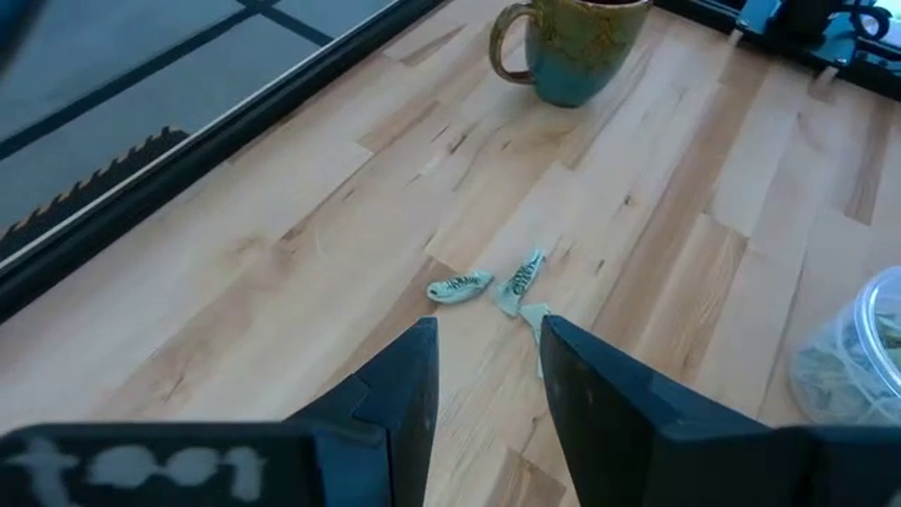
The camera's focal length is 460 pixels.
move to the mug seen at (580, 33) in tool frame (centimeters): right by 9.2, up by 10.2, forward by 31.2
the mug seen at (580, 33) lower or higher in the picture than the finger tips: higher
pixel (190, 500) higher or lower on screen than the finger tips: lower
